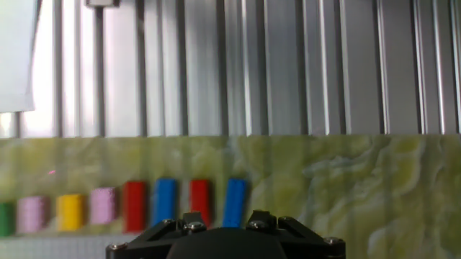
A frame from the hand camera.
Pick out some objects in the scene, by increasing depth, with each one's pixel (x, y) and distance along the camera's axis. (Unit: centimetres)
1. pink block: [31, 210], 29.8 cm
2. yellow block: [70, 208], 30.0 cm
3. pink block: [103, 200], 30.2 cm
4. green block: [7, 220], 30.2 cm
5. red block: [134, 192], 30.3 cm
6. blue block: [163, 206], 30.4 cm
7. red block: [199, 189], 30.6 cm
8. blue block: [233, 210], 30.8 cm
9. white paper sheet: [17, 17], 31.5 cm

